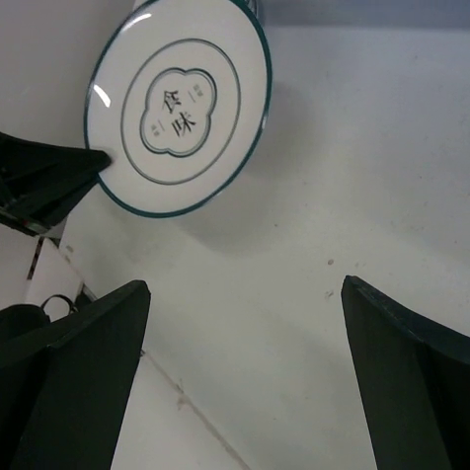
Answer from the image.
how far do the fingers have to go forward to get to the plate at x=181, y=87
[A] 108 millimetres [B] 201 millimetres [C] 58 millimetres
B

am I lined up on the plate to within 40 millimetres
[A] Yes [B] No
B

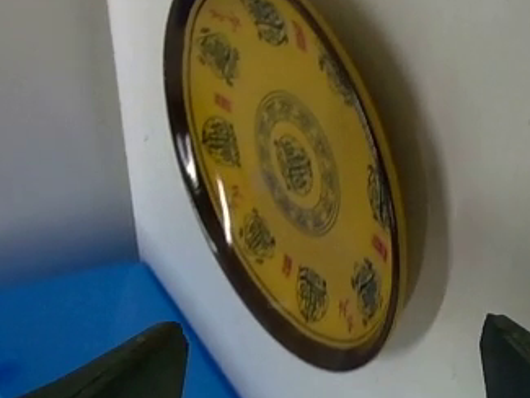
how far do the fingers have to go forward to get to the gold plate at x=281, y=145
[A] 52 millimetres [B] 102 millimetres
B

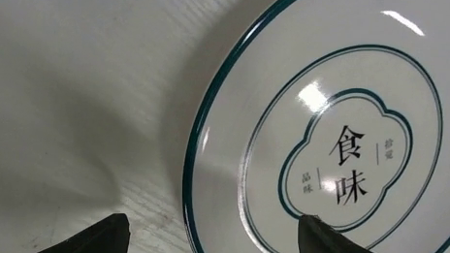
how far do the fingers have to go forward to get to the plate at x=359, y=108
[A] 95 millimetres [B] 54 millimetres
B

